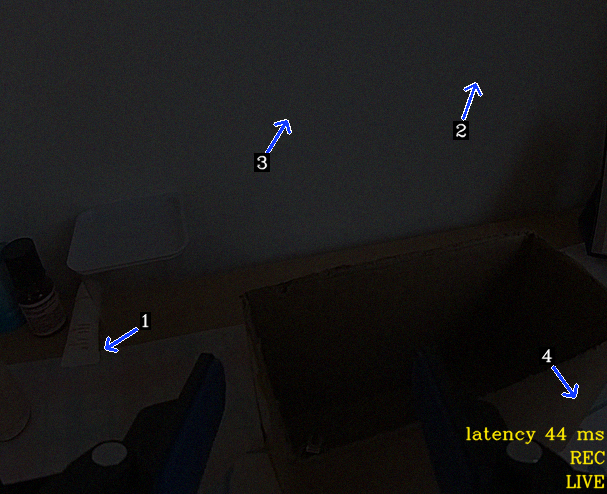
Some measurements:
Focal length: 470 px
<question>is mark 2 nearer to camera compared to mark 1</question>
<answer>No.</answer>
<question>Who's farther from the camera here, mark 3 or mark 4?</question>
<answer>Mark 3.</answer>
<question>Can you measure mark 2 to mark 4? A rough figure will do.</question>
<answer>32 centimetres.</answer>
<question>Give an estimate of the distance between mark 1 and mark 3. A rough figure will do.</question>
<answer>24 centimetres.</answer>
